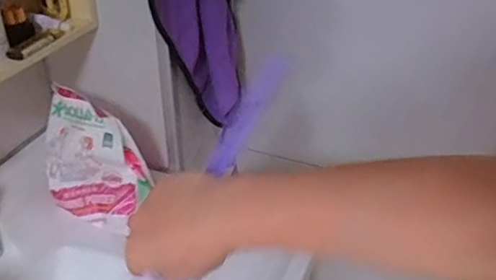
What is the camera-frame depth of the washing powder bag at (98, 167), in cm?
72.8
